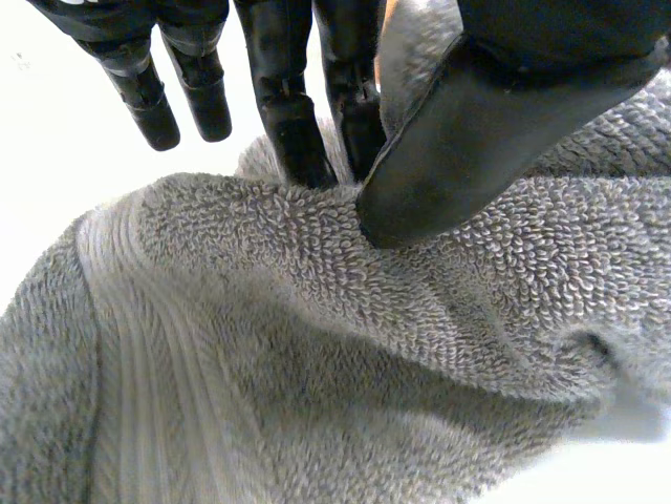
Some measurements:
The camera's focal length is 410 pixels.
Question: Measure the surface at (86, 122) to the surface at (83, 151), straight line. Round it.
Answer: 14 centimeters

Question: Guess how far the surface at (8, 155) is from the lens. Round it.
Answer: 43 centimeters

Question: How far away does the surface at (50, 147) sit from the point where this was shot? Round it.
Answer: 46 centimeters

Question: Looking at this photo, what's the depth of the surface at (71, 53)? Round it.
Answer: 61 centimeters

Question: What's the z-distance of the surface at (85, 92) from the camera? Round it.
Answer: 64 centimeters

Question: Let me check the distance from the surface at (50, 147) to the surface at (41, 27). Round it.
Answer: 24 centimeters

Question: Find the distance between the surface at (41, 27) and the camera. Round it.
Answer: 57 centimeters

